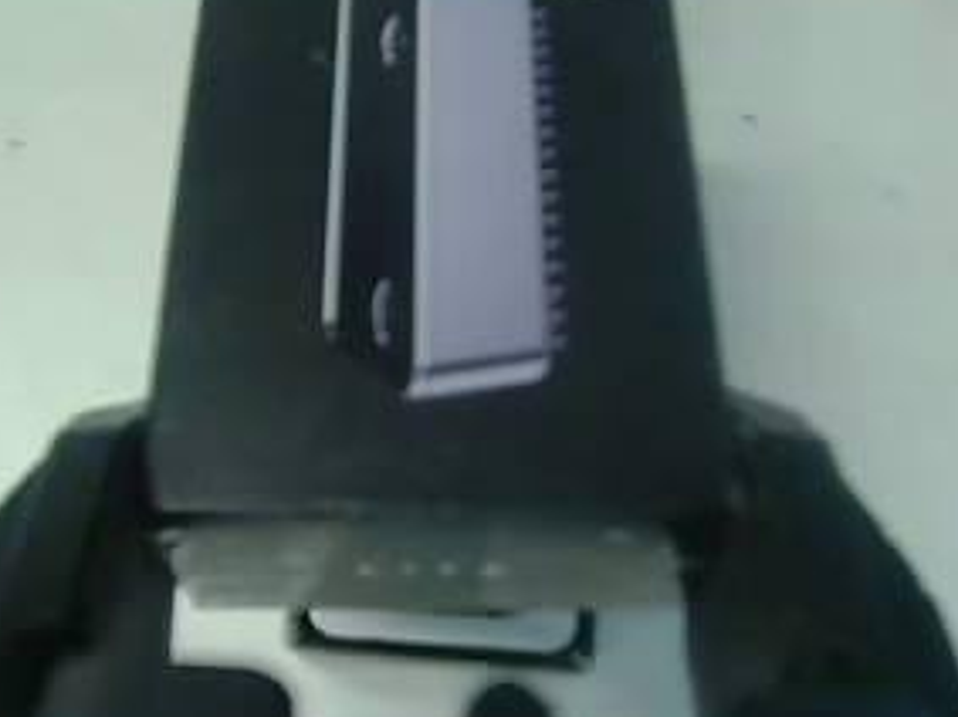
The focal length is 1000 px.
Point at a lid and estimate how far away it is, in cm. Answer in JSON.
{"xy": [438, 120], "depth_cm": 10.7}
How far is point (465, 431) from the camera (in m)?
0.09
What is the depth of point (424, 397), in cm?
9.5
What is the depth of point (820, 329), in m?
0.19
